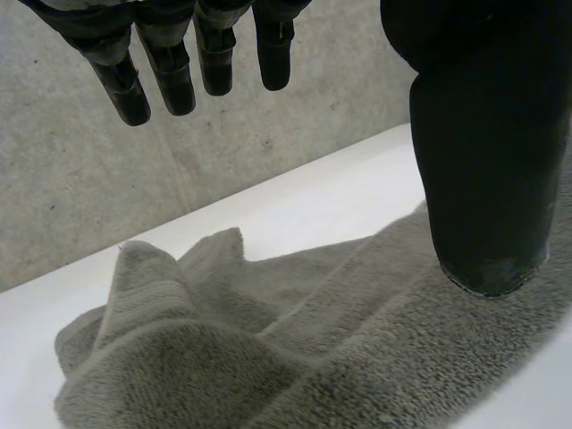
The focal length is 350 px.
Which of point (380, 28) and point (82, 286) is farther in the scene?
point (380, 28)

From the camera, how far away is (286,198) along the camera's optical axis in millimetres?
637

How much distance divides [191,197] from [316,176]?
0.26 metres

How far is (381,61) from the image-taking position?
35.54 inches

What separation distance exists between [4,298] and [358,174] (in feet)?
2.04

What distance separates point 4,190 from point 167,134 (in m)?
0.27

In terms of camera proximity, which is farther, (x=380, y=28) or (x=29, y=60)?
(x=380, y=28)

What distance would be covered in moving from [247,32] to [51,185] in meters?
0.47

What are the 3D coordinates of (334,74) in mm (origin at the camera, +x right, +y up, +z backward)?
(114, 342, -836)

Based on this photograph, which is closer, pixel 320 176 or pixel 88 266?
pixel 88 266

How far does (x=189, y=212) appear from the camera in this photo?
70.5cm

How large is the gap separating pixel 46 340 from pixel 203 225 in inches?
11.31

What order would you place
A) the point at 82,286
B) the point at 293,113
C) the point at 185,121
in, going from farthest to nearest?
the point at 293,113 > the point at 185,121 > the point at 82,286

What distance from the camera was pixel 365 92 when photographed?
2.929ft

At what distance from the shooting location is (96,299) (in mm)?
460

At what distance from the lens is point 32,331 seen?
0.42 meters

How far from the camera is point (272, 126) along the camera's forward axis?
77.2 cm

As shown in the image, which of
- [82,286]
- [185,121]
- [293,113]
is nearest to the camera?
[82,286]

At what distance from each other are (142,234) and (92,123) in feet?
0.69

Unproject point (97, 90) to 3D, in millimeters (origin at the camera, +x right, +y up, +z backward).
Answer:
(-320, 215, -590)

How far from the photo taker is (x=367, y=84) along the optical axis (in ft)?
2.93

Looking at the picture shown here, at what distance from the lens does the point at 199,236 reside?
1.877 feet

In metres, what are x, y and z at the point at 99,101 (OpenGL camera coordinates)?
(-0.319, 0.198, -0.594)
